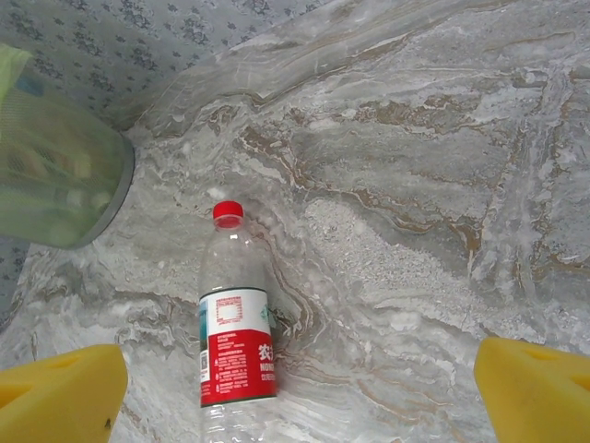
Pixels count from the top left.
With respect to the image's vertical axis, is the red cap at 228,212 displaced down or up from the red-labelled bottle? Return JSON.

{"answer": "up"}

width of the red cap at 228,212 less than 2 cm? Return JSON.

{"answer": false}

